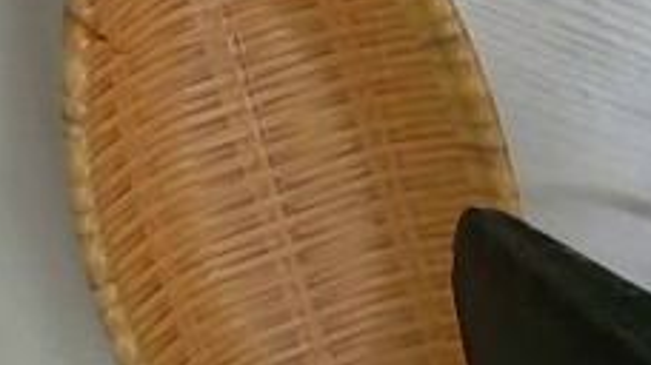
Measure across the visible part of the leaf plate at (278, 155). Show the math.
Actual span: about 10.7 cm
Edges: (76, 204), (511, 163)
Span in the image = sqrt((511 - 76)^2 + (204 - 163)^2) = 437 px
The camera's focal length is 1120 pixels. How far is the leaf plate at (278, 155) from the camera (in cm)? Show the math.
Distance from the camera = focal length * actual span / span in the image = 1120 * 10.7 / 437 = 27.4 cm
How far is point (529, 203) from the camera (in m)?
0.311
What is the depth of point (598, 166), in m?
0.313
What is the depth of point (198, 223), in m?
0.283
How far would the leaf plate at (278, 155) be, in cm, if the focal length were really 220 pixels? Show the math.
Distance from the camera = focal length * actual span / span in the image = 220 * 10.7 / 437 = 5.4 cm
